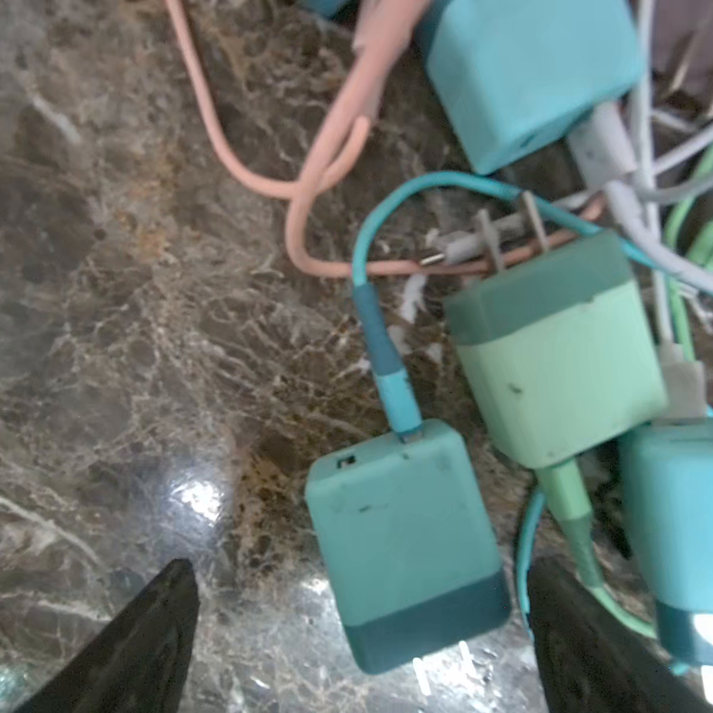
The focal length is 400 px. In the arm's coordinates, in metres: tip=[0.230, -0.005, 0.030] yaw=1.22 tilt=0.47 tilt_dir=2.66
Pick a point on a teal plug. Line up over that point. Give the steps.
Teal plug: at (407, 540)
Going straight down, the gripper lands at: (356, 587)
Error right in the picture ≈ 0.012 m
Error up in the picture ≈ 0.010 m
Picture right, in the arm's axes = (cos(yaw), sin(yaw)) = (cos(1.22), sin(1.22)) = (0.344, 0.939)
Picture up, in the arm's axes = (-sin(yaw), cos(yaw)) = (-0.939, 0.344)
Move = error right × picture right + error up × picture up = 0.012 × (0.344, 0.939) + 0.010 × (-0.939, 0.344) = (-0.005, 0.015) m
Target = tip + move = (0.230, -0.005) + (-0.005, 0.015) = (0.225, 0.010) m
Length of the move = √((-0.005)² + 0.015²) = 0.016 m
Lined up already (within 0.02 m)? 0.016 < 0.02, so yes
